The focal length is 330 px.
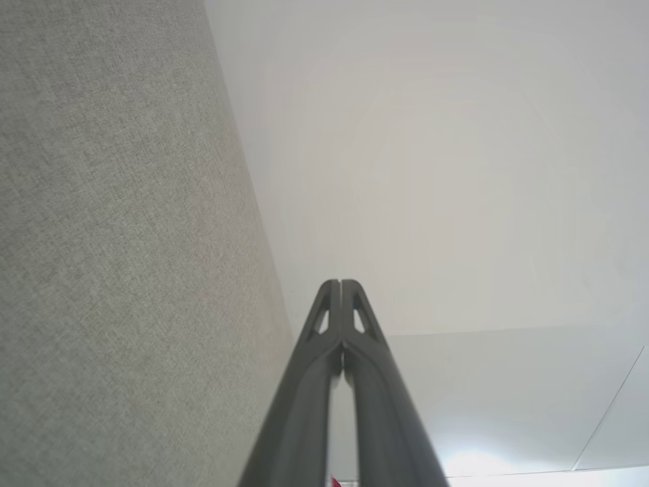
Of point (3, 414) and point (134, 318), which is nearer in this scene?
point (3, 414)

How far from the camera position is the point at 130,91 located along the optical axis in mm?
205

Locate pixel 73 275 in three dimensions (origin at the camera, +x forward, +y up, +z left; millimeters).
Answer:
(157, -15, 115)

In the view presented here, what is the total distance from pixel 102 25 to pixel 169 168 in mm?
85

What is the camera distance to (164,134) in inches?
9.28

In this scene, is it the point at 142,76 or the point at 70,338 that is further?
the point at 142,76

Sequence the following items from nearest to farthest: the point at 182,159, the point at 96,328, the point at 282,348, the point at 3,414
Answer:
the point at 3,414 < the point at 96,328 < the point at 182,159 < the point at 282,348

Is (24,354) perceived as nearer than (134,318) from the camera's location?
Yes

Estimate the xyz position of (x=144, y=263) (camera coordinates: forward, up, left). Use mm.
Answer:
(201, -12, 106)

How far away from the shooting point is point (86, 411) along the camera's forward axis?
0.515 feet

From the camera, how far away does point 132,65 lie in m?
0.208

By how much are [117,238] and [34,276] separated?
0.047m

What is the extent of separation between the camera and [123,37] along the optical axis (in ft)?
0.668

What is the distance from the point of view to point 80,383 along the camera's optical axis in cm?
15.6

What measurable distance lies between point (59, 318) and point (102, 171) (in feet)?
0.249

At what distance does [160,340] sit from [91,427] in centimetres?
5.9

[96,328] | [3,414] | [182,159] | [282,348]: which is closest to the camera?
[3,414]

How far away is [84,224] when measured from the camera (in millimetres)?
165

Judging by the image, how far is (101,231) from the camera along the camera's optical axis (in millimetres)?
173

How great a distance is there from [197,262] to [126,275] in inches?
2.84

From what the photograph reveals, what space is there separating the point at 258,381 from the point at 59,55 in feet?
1.011

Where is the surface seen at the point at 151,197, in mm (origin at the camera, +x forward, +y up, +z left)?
(213, 29, 107)

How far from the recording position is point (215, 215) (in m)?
0.300
